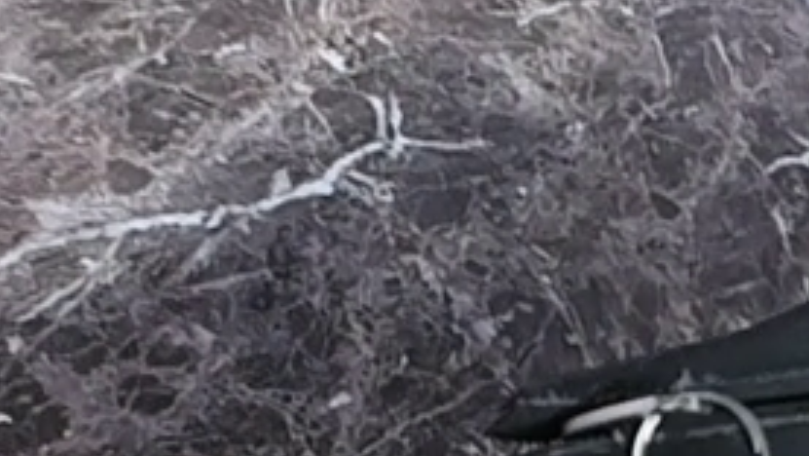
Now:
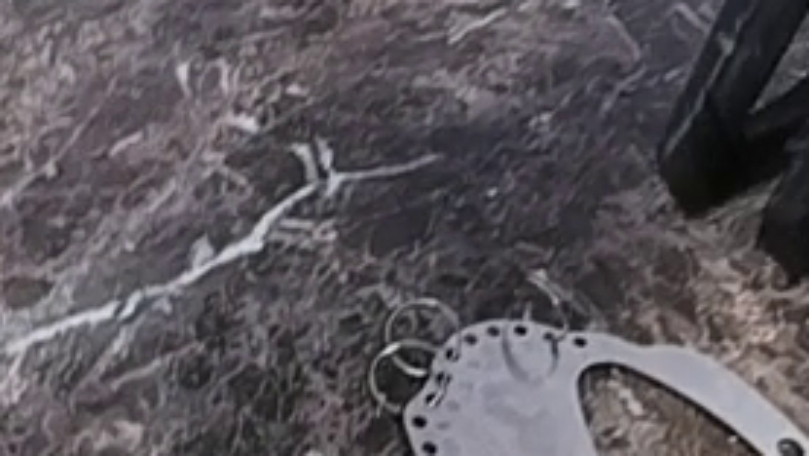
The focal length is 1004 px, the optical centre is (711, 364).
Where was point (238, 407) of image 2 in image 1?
[292, 338]
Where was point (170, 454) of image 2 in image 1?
[234, 365]
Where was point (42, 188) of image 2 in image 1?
[152, 75]
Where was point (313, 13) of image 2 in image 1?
out of view
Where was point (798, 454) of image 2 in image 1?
out of view
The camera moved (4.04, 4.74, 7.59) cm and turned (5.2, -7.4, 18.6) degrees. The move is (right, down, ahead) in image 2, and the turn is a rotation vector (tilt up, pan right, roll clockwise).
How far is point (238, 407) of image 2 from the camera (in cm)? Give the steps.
In image 1: (292, 338)
Lens distortion: too large to triangulate
Depth ~ 25.7 cm
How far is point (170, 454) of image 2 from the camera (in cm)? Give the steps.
In image 1: (234, 365)
Lens distortion: too large to triangulate
Depth ~ 24.0 cm
